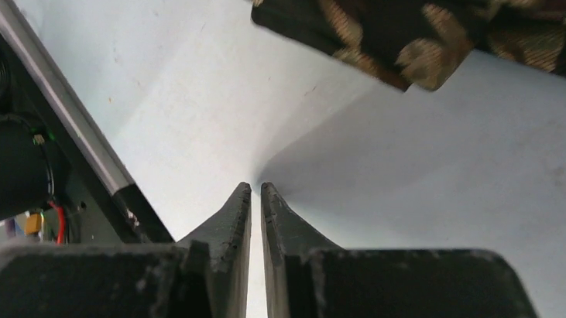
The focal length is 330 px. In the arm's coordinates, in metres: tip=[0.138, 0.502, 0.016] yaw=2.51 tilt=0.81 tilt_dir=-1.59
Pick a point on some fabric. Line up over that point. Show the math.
Fabric: pixel (397, 18)
Spot straight below the gripper: (260, 186)
Offset right in the picture ≈ 0.061 m
Offset up in the picture ≈ 0.064 m
Picture right, in the arm's axes = (cos(yaw), sin(yaw)) = (cos(2.51), sin(2.51)) = (-0.807, 0.590)
Picture up, in the arm's axes = (-sin(yaw), cos(yaw)) = (-0.590, -0.807)
Move = offset right * picture right + offset up * picture up = 0.061 * (-0.807, 0.590) + 0.064 * (-0.590, -0.807) = (-0.087, -0.016) m
Goal = tip + move = (0.138, 0.502) + (-0.087, -0.016) = (0.051, 0.486) m
Length of the move = sqrt((-0.087)^2 + (-0.016)^2) = 0.088 m
Lined up before moving (within 0.02 m)? 0.088 >= 0.02, so no
